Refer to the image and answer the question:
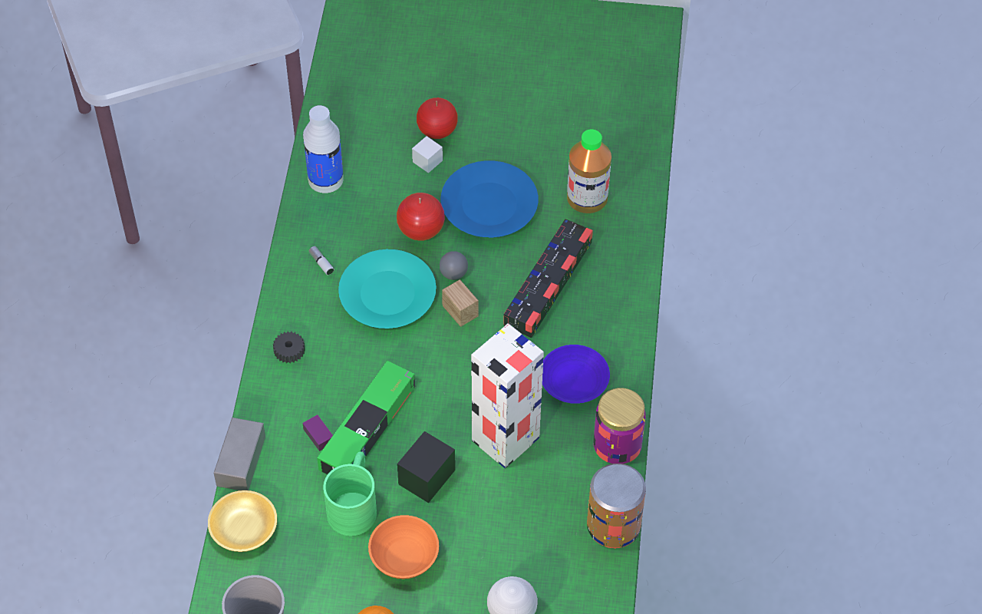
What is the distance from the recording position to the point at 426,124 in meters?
3.082

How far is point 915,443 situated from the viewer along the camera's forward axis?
12.572ft

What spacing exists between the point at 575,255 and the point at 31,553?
52.50 inches

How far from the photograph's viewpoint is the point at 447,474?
9.042 feet

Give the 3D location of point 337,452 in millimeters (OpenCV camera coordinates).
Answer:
(-213, 202, 2750)

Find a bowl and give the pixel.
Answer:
(242,520)

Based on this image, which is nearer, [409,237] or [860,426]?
[409,237]

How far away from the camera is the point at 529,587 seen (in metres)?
2.610

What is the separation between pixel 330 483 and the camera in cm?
269.8

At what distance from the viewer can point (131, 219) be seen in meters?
4.035

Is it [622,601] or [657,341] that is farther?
[657,341]

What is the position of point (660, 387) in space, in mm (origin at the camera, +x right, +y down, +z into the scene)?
(335, 159, 3903)

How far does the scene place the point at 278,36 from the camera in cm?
381.3

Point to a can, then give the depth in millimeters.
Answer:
[616, 505], 2619 millimeters

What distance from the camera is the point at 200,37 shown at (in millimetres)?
3810

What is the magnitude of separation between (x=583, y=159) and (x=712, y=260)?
1.181m

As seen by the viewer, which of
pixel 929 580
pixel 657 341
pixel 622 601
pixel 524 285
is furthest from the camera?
pixel 657 341

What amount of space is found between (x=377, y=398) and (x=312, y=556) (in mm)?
248

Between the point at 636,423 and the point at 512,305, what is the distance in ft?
0.992
